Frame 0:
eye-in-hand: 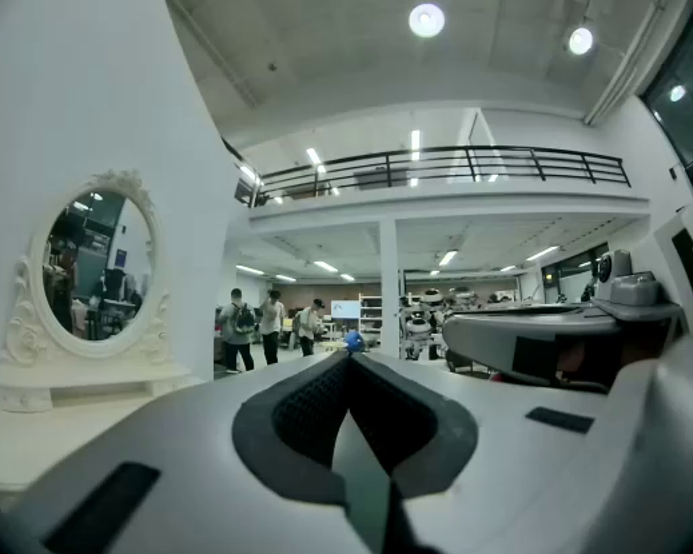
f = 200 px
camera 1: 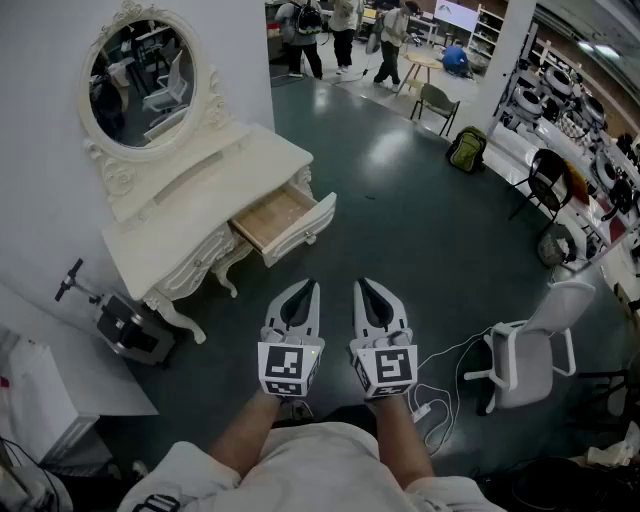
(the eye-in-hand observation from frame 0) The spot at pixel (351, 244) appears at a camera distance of 12.8 feet.
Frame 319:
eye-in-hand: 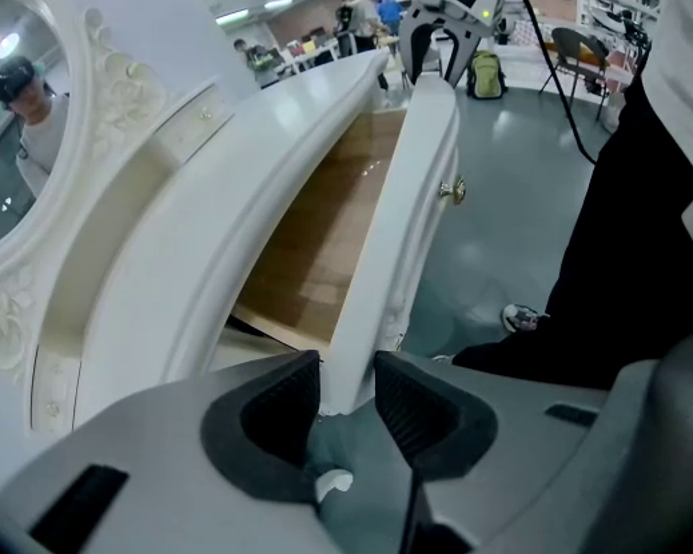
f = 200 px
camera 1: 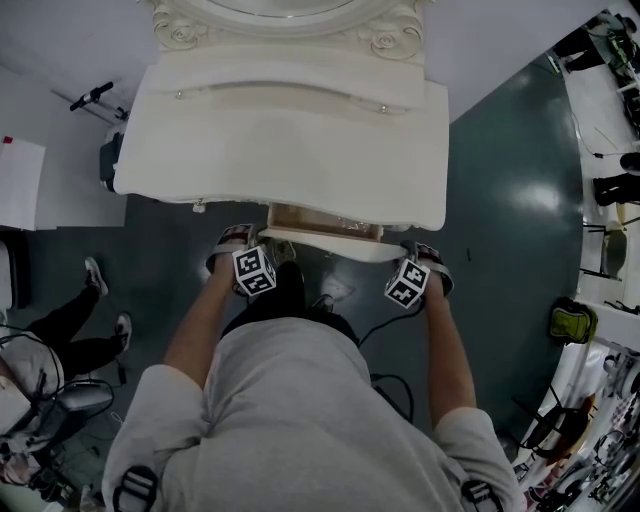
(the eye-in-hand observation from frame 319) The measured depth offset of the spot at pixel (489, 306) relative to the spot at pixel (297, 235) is 1.4 feet.
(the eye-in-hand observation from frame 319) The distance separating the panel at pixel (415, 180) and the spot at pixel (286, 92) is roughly 1.0 feet.
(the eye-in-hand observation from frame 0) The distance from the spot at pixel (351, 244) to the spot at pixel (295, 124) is 9.2 feet.
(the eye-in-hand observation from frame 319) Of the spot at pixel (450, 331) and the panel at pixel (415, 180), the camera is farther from the spot at pixel (450, 331).
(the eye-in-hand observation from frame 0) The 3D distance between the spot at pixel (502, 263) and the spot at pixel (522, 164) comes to 7.5 feet.
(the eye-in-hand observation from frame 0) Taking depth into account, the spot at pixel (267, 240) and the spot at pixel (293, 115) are 8.8 feet apart.
